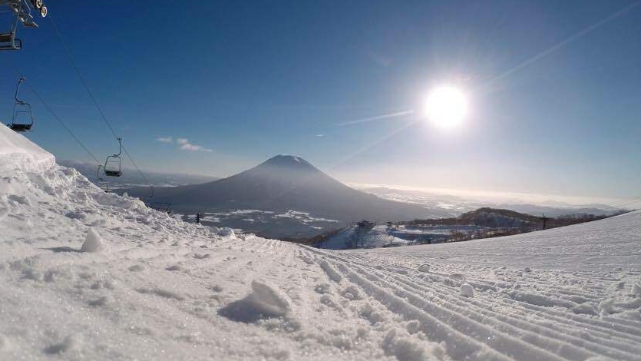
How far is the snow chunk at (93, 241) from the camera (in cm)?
314.6
